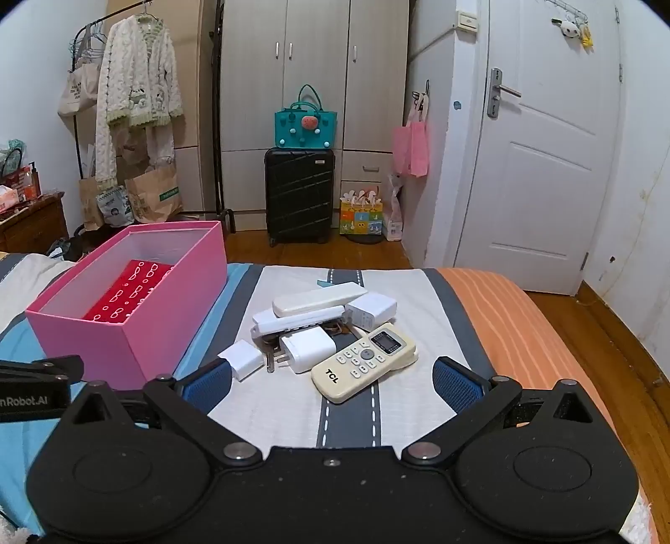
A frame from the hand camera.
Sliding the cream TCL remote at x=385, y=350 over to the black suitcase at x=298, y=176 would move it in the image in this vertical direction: up.
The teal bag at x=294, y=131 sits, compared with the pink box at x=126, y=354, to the right in the photo.
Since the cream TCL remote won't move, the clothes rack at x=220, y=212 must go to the right in the image to meet it.
